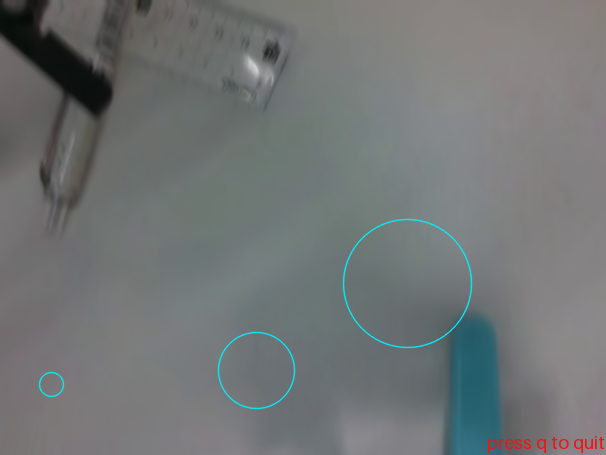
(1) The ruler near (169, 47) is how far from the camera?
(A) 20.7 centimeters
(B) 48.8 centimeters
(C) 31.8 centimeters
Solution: (A)
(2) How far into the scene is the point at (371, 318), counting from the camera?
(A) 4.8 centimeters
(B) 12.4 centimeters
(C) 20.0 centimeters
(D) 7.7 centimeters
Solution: (C)
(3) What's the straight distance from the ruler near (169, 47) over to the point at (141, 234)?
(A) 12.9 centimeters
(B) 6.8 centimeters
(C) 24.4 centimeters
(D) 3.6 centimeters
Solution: (B)
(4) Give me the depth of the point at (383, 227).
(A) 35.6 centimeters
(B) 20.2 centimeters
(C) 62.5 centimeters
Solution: (B)
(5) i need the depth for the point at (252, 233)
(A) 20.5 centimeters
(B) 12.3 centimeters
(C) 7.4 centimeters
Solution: (A)
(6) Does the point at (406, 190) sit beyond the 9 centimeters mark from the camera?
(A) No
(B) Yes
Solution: (B)
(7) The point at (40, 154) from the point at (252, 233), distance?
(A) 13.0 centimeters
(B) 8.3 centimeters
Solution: (B)
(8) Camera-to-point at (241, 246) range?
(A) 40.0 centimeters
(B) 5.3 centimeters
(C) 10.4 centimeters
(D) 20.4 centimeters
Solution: (D)
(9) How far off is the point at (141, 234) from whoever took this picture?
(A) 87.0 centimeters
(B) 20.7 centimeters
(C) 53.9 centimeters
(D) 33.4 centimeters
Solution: (B)
